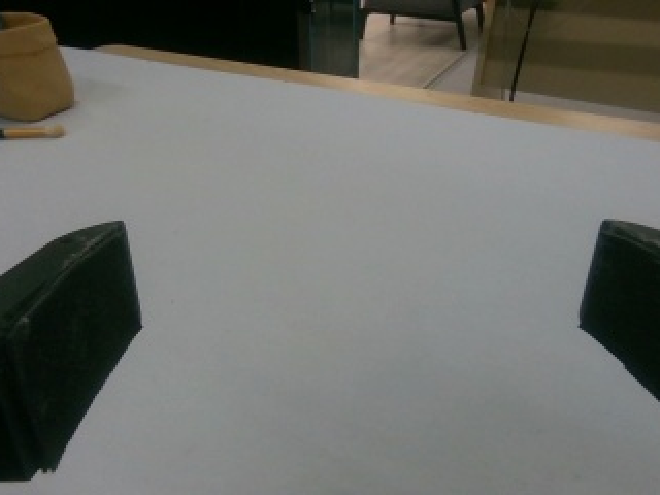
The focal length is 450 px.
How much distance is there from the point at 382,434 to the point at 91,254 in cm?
12.6

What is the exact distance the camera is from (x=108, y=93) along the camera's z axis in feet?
1.515

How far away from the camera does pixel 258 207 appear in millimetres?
287

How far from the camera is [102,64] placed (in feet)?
1.778

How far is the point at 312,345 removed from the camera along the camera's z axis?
0.198 meters

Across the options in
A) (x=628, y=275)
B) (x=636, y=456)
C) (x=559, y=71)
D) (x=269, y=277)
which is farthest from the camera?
(x=559, y=71)

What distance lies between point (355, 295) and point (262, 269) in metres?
0.053

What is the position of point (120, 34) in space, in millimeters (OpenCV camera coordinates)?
(-551, -562, 1169)

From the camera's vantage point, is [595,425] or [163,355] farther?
[163,355]

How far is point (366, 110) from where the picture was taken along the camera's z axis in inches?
16.33

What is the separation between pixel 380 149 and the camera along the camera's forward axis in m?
0.350

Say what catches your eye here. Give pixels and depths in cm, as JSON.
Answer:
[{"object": "pot", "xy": [15, 67], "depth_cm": 37.6}]

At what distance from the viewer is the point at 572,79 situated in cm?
137.7

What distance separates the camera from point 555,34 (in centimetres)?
132.9

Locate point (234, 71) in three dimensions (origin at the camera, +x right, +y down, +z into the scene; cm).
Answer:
(-12.3, -22.6, 57.3)

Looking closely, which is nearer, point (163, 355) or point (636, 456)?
point (636, 456)

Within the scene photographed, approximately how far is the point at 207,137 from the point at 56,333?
0.332m

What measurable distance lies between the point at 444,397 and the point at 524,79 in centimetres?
151.8
